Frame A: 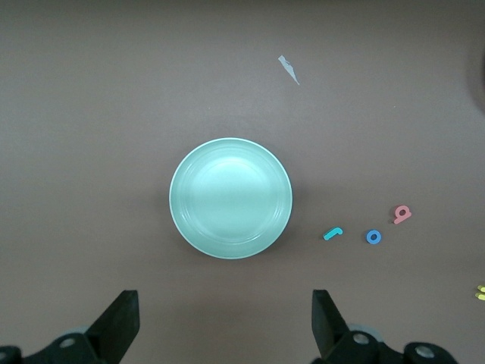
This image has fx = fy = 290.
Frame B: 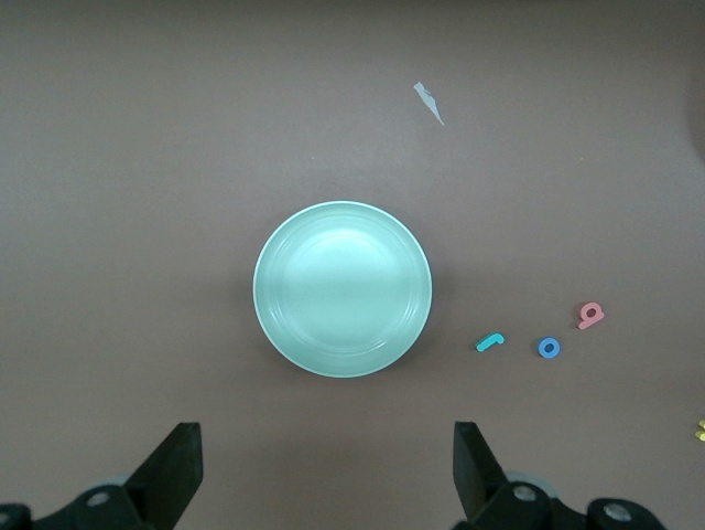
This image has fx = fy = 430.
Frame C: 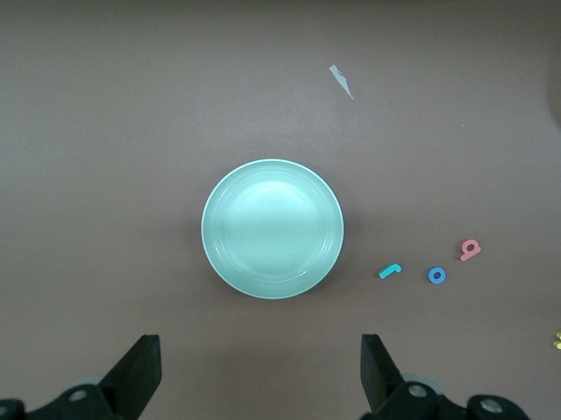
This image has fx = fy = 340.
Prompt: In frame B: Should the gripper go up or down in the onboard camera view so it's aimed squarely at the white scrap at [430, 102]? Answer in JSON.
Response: {"answer": "up"}

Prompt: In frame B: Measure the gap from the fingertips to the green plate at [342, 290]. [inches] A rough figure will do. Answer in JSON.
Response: {"answer_in": 13}

